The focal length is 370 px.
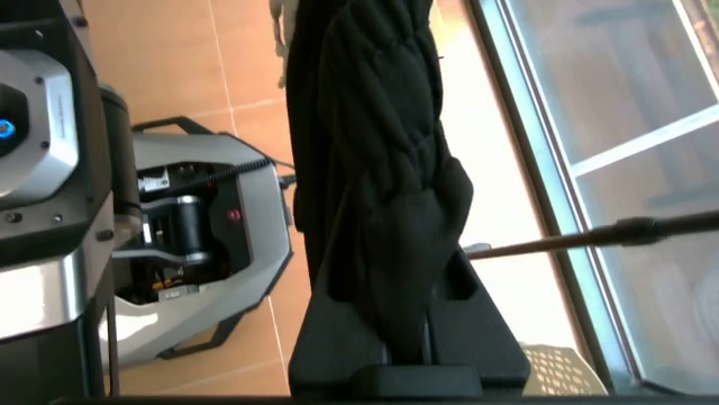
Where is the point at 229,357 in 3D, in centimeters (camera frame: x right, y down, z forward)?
(-36.5, 44.2, 103.5)

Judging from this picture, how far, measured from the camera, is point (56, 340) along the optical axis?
0.272 metres

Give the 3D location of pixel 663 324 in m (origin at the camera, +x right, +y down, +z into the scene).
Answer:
(0.988, 0.389, 1.145)

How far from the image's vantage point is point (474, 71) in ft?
4.487

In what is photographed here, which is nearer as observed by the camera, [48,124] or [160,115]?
[48,124]

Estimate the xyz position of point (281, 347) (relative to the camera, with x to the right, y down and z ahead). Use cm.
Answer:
(-22.1, 42.2, 105.9)

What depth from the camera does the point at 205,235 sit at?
3.016ft

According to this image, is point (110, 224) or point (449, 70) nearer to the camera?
point (110, 224)

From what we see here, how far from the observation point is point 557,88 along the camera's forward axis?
132.6cm

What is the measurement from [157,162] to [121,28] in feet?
2.150

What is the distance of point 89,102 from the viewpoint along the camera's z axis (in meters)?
0.351

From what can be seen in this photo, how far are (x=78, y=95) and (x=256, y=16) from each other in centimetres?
109.8

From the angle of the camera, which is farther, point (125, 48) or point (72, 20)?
point (125, 48)

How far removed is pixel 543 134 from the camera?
1.303 meters

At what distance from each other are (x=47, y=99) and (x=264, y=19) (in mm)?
1127

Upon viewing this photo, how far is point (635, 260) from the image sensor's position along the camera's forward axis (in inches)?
47.13

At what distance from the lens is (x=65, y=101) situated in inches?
12.92

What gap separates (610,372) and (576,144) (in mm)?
778

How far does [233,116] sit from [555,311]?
126.7cm

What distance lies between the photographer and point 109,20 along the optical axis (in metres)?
1.224

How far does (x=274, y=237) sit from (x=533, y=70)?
1.139 metres
